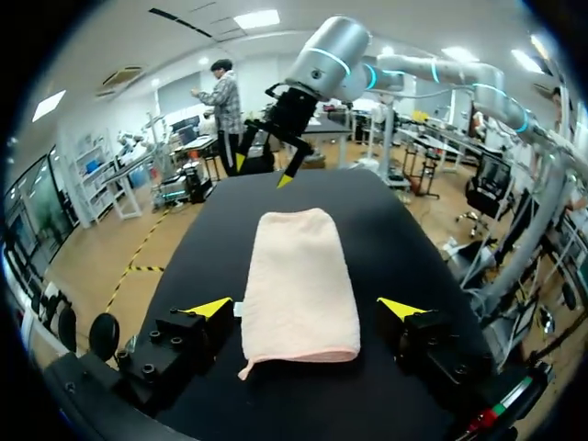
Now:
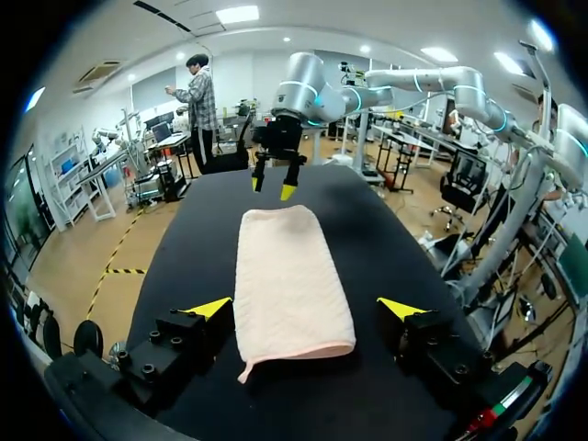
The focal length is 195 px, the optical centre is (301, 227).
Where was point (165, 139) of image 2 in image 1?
[191, 142]
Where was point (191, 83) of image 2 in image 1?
[215, 87]
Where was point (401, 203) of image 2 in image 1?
[427, 208]
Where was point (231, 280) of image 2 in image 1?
[244, 280]
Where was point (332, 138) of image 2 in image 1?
[358, 142]
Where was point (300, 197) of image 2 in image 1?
[319, 200]
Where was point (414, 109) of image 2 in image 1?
[440, 112]
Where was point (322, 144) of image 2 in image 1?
[348, 148]
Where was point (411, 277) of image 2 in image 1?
[426, 284]
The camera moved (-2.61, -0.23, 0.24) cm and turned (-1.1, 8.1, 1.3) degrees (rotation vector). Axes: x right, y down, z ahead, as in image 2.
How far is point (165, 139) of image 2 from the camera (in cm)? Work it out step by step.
Match in image 1: (191, 142)
Lens distortion: too large to triangulate
Depth by eye ≈ 170.5 cm
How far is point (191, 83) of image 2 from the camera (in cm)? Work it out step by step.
Match in image 1: (215, 87)
Lens distortion: too large to triangulate
Depth by eye ≈ 133.4 cm
